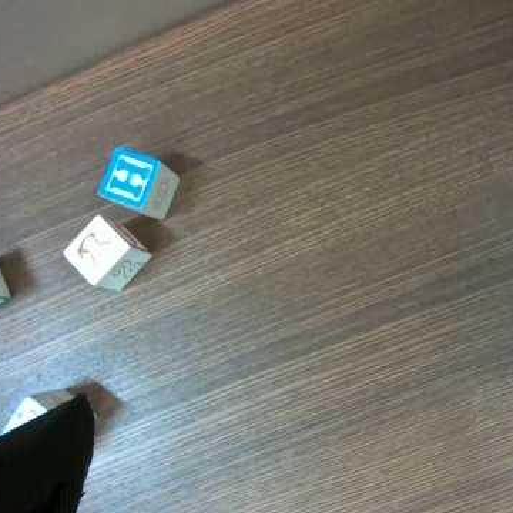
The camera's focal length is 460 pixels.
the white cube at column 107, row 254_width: 3.8 cm.
